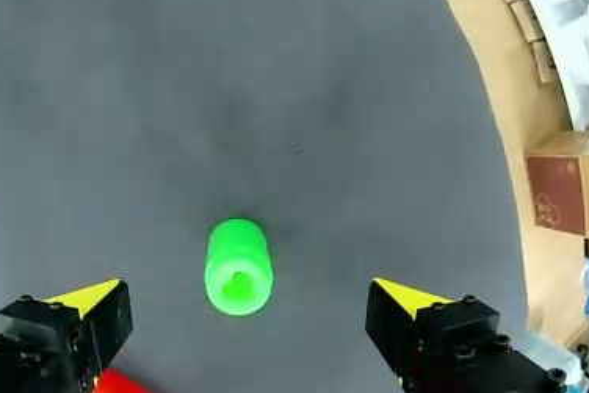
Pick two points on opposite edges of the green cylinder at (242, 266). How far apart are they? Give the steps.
Real size ≈ 2.5 cm
Edges: (204, 266), (273, 266)
Size in the image = 273 - 204 = 69 px
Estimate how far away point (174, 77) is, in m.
0.154
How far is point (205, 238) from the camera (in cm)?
15.9
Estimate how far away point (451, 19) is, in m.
0.159
